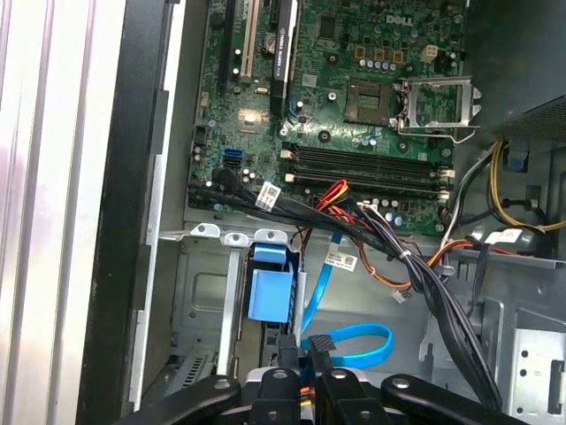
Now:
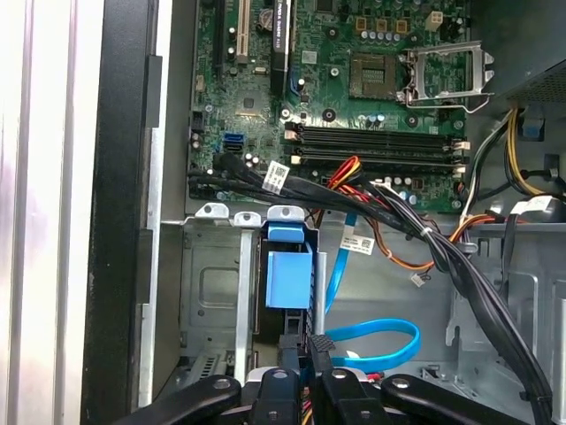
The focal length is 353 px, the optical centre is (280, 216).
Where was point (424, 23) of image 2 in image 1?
[419, 54]
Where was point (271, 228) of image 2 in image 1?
[256, 249]
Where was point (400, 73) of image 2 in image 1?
[394, 101]
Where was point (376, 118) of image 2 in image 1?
[368, 142]
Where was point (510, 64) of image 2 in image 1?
[495, 101]
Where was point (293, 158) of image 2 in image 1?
[287, 175]
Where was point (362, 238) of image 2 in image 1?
[345, 255]
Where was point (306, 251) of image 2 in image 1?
[288, 270]
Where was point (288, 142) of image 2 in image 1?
[284, 161]
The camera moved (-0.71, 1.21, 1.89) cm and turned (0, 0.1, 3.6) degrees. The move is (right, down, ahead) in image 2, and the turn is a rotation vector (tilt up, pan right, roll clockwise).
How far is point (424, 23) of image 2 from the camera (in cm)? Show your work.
In image 1: (419, 54)
Lens distortion: small
Without the rotation = (419, 54) rotated by (0, -0.1, -3.6) degrees = (408, 46)
Disparity in y = 46 − 23 = 23 px
Pixels from centre = 46 − 216 = -170 px
Depth = (focal length × move down − pixels from centre × move ahead) ÷ disparity = (353 × 1.21 − (-170) × 1.89) ÷ 23 = (427.13 − (-321.3)) ÷ 23 = 748.43 ÷ 23 = 32.5 cm
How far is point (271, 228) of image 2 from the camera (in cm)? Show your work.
In image 1: (256, 249)
Lens distortion: small
Without the rotation = (256, 249) rotated by (0, -0.1, -3.6) degrees = (258, 250)
Disparity in y = 250 − 228 = 22 px
Pixels from centre = 250 − 216 = 34 px
Depth = (focal length × move down − pixels from centre × move ahead) ÷ disparity = (353 × 1.21 − 34 × 1.89) ÷ 22 = (427.13 − 64.26) ÷ 22 = 362.87 ÷ 22 = 16.5 cm
